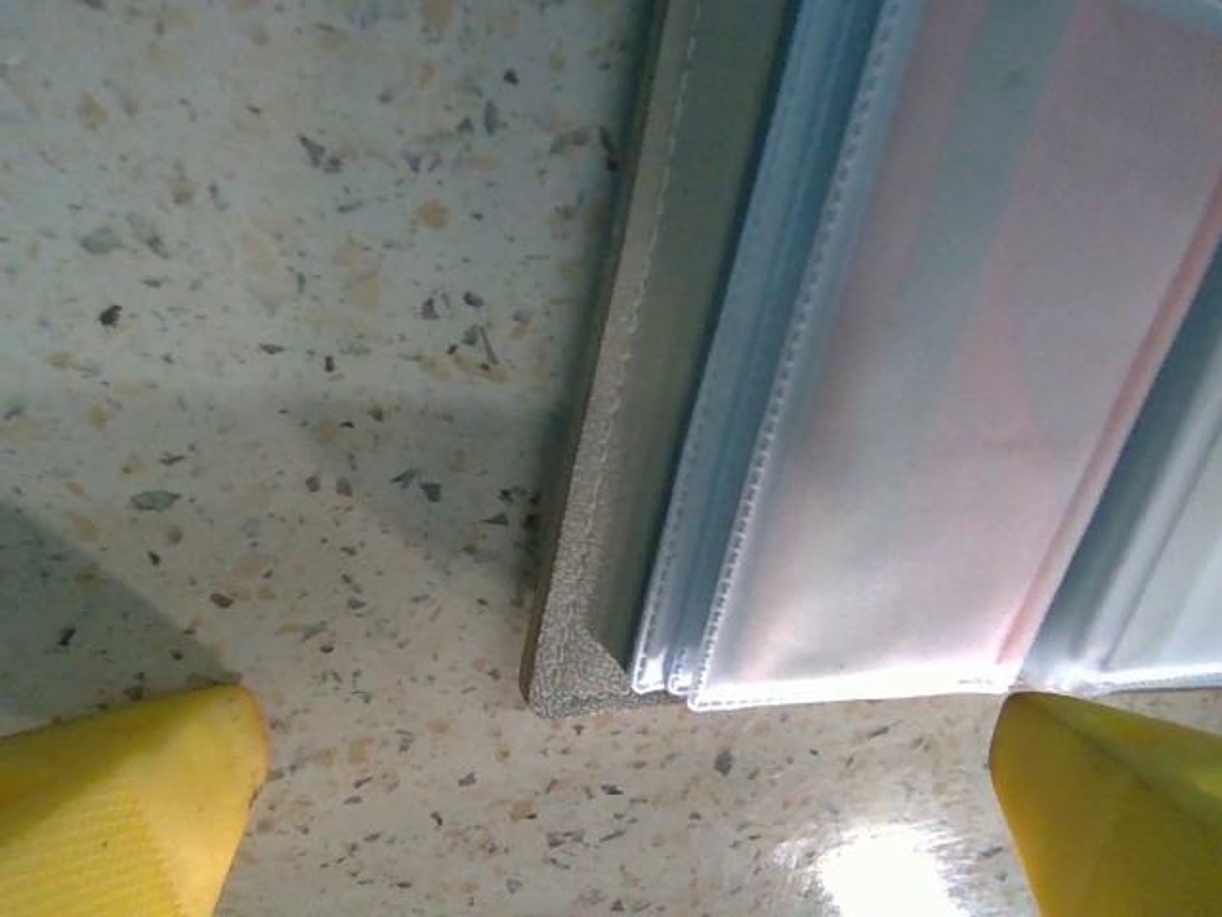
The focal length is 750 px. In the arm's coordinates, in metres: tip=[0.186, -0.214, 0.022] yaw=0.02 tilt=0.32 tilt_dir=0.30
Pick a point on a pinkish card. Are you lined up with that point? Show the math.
Pinkish card: at (993, 384)
Where the gripper would land: (600, 684)
Offset right in the picture ~ 0.049 m
Offset up in the picture ~ 0.041 m
Picture right, in the arm's axes = (cos(yaw), sin(yaw)) = (cos(0.02), sin(0.02)) = (1.000, 0.020)
Picture up, in the arm's axes = (-sin(yaw), cos(yaw)) = (-0.020, 1.000)
Move = offset right * picture right + offset up * picture up = 0.049 * (1.000, 0.020) + 0.041 * (-0.020, 1.000) = (0.048, 0.042) m
Target = tip + move = (0.186, -0.214) + (0.048, 0.042) = (0.234, -0.172) m
Length of the move = sqrt(0.048**2 + 0.042**2) = 0.064 m
Lined up (within 0.02 m)? 0.064 >= 0.02, so no
